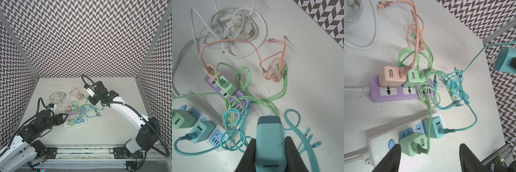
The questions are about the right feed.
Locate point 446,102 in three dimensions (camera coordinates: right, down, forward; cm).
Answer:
(6.4, 5.8, 35.5)

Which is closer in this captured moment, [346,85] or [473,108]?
[346,85]

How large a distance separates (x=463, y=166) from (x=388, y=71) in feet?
0.532

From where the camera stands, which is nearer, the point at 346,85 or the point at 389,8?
the point at 346,85

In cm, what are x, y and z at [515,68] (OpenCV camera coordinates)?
(16.6, -3.2, 19.2)

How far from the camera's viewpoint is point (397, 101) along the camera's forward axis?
24.1 cm

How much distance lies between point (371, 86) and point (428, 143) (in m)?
0.149

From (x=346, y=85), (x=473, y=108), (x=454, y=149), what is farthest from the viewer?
(x=473, y=108)

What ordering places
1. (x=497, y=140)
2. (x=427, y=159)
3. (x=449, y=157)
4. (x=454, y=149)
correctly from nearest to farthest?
(x=427, y=159) < (x=449, y=157) < (x=454, y=149) < (x=497, y=140)

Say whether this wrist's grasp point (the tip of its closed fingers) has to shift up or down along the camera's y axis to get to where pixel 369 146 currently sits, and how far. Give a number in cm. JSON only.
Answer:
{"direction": "down", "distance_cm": 4.4}

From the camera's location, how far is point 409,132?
0.687 ft

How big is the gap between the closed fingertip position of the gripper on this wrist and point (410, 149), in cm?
8.6

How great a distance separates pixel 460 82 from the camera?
0.439 metres

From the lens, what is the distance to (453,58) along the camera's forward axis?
464 millimetres

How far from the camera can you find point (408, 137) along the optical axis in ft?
0.592

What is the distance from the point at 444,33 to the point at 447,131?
42.8 cm

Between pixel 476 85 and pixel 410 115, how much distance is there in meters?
0.430

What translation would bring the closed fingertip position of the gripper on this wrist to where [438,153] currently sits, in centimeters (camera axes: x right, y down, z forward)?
(2.7, 12.7, 18.0)

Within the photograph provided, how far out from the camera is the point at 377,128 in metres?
0.197

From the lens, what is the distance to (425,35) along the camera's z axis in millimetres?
391

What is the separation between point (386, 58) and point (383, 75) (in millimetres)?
104

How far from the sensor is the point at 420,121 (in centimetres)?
23.5

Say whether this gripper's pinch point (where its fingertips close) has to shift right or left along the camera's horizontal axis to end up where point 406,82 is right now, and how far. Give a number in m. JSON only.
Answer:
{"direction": "left", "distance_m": 0.047}

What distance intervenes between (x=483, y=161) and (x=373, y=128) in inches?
17.89

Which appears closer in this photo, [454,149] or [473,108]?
[454,149]

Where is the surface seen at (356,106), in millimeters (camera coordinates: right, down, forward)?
(-148, 40, 187)

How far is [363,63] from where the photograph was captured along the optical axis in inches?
8.62
